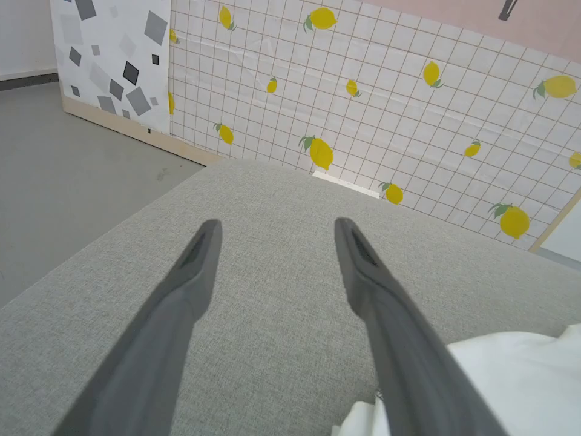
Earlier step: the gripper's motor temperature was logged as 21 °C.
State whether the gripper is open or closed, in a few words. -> The gripper is open.
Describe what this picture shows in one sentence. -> Two dark gripper fingers reach over a grey surface, with a white item at the lower right and a white grid-patterned panel decorated with yellow lemons behind.
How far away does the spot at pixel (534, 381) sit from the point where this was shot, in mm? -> approx. 234 millimeters
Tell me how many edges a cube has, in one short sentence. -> A cube has twelve edges.
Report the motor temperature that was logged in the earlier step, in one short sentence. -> The logged motor temperature was 21 °C.
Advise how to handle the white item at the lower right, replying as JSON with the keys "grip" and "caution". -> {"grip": "pinch a raised edge gently between the fingertips", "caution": "lift slowly and avoid dragging it across the surface"}
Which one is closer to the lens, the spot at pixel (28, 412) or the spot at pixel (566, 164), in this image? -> the spot at pixel (28, 412)
